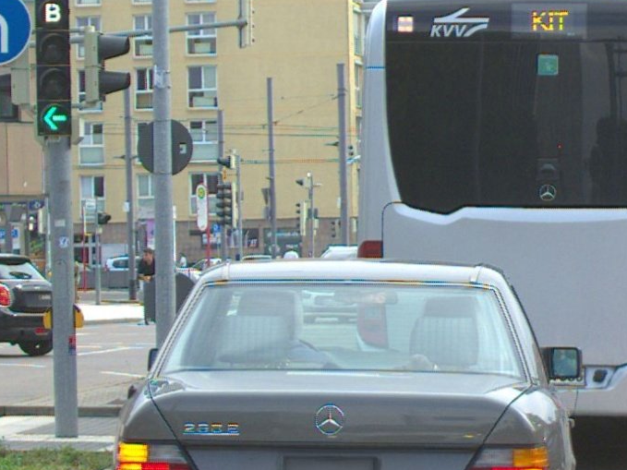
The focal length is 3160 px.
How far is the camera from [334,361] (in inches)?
497

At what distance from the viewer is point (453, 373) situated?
11.2 metres

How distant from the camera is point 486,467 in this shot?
10.5 metres

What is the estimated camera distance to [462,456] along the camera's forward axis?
10430 millimetres
